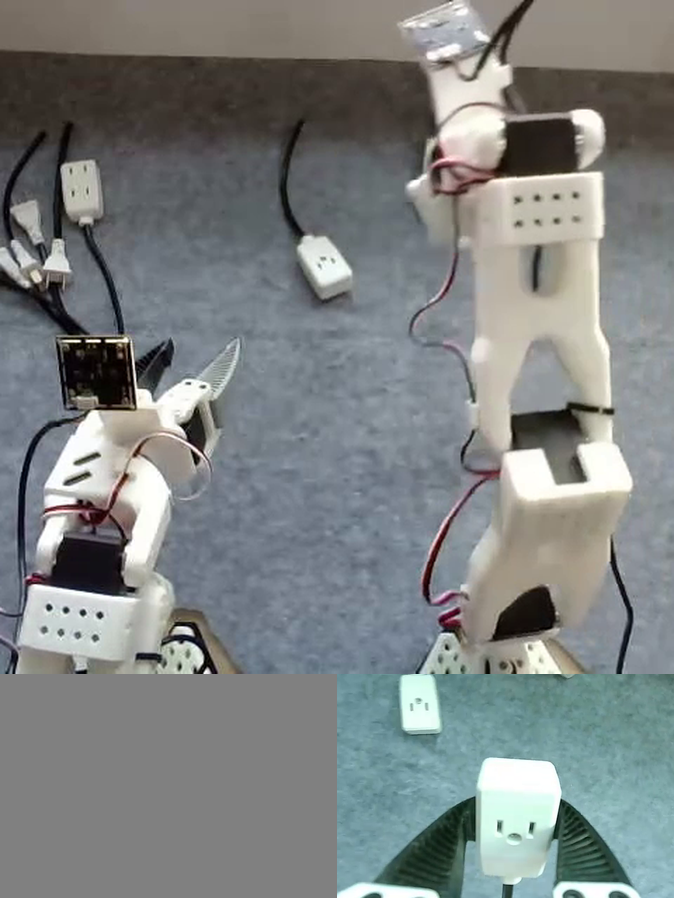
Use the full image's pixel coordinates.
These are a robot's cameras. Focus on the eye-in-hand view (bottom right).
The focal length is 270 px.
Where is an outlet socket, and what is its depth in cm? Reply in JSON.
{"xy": [517, 787], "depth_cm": 10.5}
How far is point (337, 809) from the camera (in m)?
0.243
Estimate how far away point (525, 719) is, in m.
0.263
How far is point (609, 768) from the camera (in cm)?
27.6
